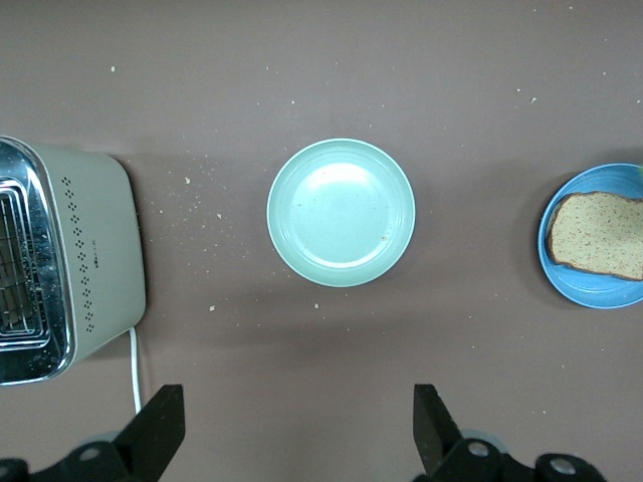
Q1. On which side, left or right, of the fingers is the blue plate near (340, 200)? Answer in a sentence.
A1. With respect to the fingers, the blue plate near (340, 200) is located on the right.

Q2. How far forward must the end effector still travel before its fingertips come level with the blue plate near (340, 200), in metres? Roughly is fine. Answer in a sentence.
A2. The approach-axis offset between the TCP and the blue plate near (340, 200) is 0.38 metres.

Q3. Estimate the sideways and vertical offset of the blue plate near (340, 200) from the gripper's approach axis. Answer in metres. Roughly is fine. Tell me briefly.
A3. Move the gripper 0.03 metres right and 0.09 metres up.

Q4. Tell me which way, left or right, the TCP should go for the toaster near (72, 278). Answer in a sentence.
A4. To line up with the toaster near (72, 278), the gripper must shift left.

